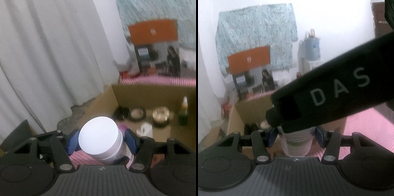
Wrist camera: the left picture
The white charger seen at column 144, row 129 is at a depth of 294 mm.
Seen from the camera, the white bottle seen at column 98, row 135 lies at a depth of 117 mm.
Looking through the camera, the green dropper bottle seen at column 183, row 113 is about 269 mm away.
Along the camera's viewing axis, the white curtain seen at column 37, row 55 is 974 mm out.
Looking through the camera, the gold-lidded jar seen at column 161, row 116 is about 314 mm away.
